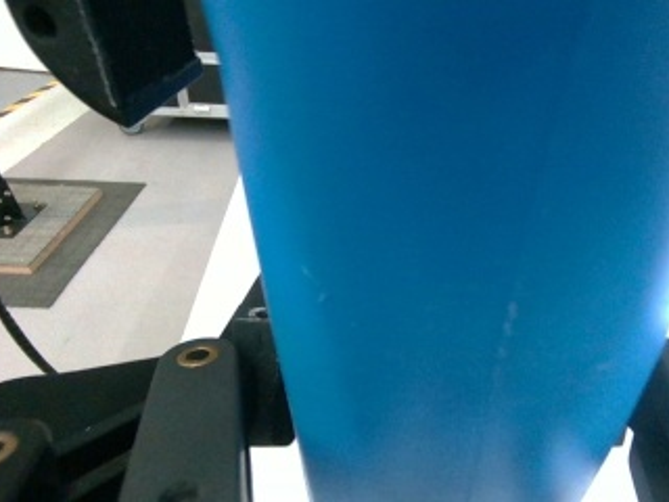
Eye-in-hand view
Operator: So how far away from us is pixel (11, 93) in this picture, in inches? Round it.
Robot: 102 inches
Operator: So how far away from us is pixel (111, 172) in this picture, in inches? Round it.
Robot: 71 inches
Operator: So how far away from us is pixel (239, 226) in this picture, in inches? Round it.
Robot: 13 inches
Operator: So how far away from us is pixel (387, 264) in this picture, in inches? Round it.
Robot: 2 inches
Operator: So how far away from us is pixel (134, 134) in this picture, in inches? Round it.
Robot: 82 inches
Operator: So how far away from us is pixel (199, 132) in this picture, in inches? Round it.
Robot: 83 inches
